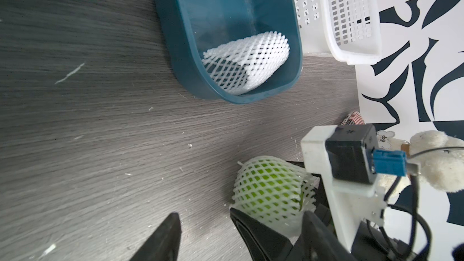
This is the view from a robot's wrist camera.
Input: Along the gripper's axis, how far is the dark blue plastic tray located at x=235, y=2 ahead of the jaws?
A: 22.6 centimeters
B: 47.8 centimeters
C: 101.2 centimeters
D: 10.7 centimeters
Output: A
Input: How far do you have to raise or lower the gripper, in its own frame, to point straight at the dark blue plastic tray?
A: 10.1 centimeters up
B: 10.1 centimeters down
Output: A
